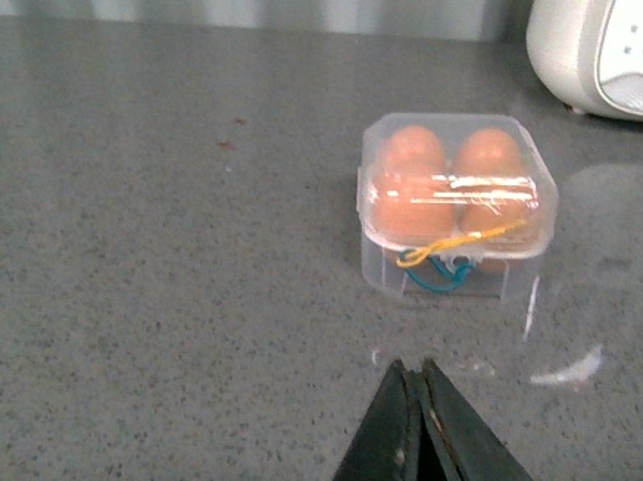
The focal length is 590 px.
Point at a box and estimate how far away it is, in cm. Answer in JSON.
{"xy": [459, 202], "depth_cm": 29.6}
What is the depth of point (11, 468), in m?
0.218
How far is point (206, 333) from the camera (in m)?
0.281
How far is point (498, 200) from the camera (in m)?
0.294
